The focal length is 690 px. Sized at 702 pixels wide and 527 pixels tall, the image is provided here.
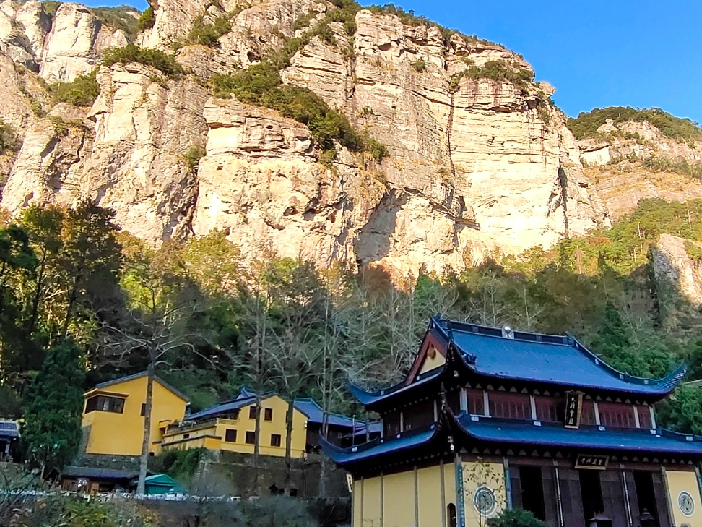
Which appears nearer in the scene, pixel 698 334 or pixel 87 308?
pixel 87 308

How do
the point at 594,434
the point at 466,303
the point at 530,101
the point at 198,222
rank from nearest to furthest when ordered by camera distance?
the point at 594,434 < the point at 466,303 < the point at 198,222 < the point at 530,101

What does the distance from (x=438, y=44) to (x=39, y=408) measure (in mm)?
54078

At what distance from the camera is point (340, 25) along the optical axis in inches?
2564

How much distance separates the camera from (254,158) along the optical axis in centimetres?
5283

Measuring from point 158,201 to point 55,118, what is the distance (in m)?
11.9

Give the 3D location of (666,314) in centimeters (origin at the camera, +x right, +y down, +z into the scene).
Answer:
(2238, 342, 4835)

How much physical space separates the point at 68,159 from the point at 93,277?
22.4m

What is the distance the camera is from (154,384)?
34.9 meters

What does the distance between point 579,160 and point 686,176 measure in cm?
1156

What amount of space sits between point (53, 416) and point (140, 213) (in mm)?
26471

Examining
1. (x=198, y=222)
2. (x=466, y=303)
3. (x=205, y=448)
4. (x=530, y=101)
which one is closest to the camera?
(x=205, y=448)

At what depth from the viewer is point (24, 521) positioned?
35.5ft

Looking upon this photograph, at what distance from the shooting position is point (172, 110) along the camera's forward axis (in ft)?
180

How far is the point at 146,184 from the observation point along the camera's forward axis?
52.3 m

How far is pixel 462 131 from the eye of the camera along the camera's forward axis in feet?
213

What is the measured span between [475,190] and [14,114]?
48501 mm

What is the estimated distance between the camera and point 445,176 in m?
60.4

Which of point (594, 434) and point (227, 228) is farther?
point (227, 228)

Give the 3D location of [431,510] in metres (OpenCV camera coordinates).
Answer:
(2.27, 6.68, 19.73)

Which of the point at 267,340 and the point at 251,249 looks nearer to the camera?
the point at 267,340

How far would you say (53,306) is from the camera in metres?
36.3

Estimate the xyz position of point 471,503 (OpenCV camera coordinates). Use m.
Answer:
(3.18, 6.14, 18.59)
